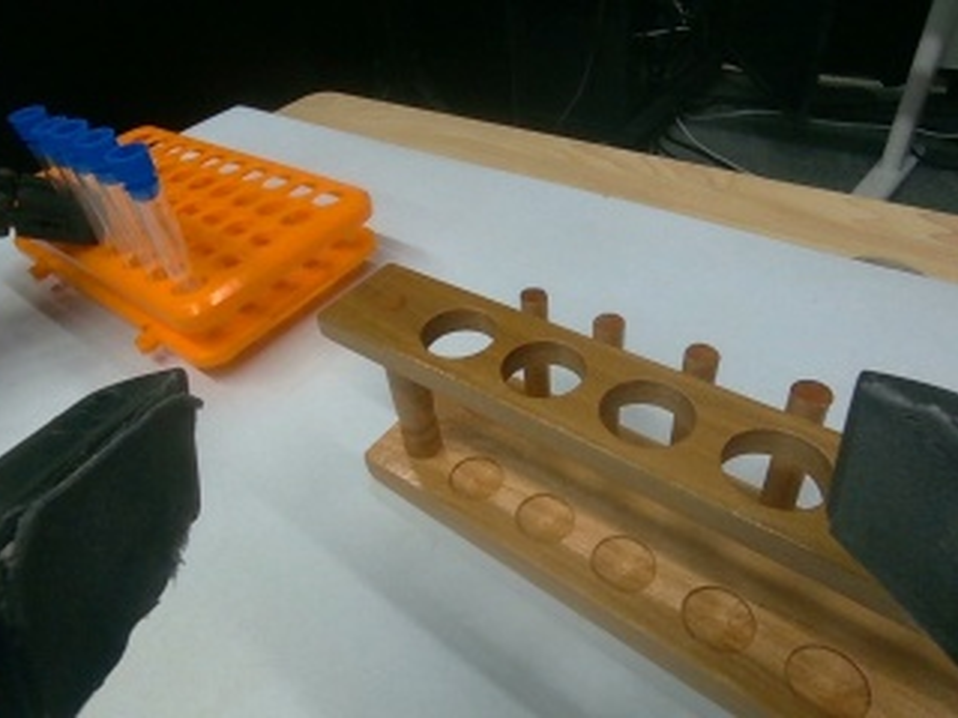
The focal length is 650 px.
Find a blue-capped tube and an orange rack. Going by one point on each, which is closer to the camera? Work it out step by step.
Blue-capped tube: at (130, 163), depth ≈ 25.2 cm
Orange rack: at (270, 219), depth ≈ 34.0 cm
Depths: 25.2 < 34.0
Closer to the camera: blue-capped tube
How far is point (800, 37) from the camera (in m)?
1.441
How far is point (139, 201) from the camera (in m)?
0.266
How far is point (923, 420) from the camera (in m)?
0.072
